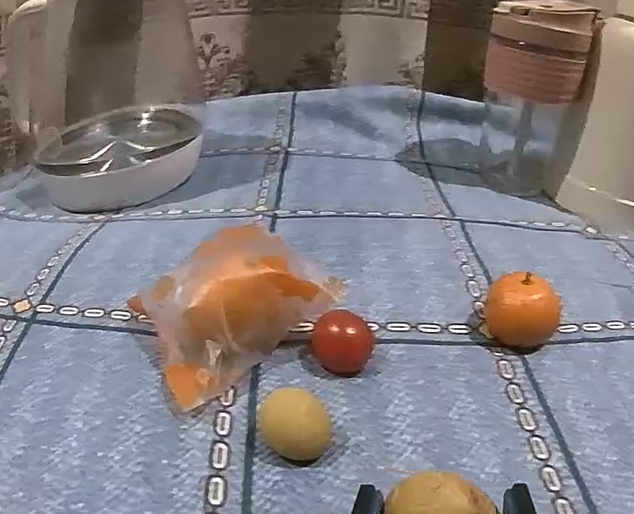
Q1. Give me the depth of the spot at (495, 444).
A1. ~0.191 m

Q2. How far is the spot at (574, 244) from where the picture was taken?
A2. ~0.345 m

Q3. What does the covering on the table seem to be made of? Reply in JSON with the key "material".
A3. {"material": "fabric"}

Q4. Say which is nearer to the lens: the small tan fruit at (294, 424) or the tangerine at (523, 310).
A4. the small tan fruit

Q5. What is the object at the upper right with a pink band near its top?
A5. A clear lidded cup

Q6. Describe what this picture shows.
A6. Several small round fruits or similar items, one of them orange in a clear and orange wrapper, sit on a blue patterned cloth, with clear containers behind them and a gripper holding a tan object at the bottom edge.

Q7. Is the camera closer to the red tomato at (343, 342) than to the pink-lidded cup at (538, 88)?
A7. yes

